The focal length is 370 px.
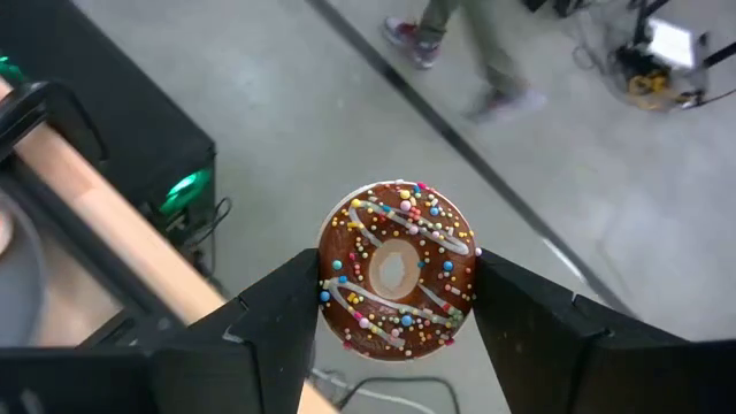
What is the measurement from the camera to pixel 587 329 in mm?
61

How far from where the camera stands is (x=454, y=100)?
5.271 feet

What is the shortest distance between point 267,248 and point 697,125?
256.9 cm

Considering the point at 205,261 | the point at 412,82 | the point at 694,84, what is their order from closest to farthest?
the point at 205,261, the point at 412,82, the point at 694,84

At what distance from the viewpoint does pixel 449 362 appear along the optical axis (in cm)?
124.7

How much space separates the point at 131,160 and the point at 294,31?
1.017 metres

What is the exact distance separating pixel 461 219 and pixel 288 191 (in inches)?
46.17

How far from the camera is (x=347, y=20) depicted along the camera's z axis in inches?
61.04

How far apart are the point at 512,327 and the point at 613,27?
9.254 feet

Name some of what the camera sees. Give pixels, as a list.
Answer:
- brown sprinkled donut (397, 270)

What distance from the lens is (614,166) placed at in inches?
71.82

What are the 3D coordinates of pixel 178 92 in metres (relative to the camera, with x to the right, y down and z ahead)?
(-0.611, -0.370, 1.220)

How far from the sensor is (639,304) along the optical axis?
159.9 cm

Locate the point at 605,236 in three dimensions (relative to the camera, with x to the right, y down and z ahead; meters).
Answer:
(1.073, 0.139, 1.655)

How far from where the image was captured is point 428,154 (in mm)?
1471

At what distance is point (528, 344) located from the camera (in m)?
0.075

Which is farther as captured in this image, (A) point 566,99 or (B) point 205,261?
(A) point 566,99

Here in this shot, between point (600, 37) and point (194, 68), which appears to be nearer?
point (194, 68)
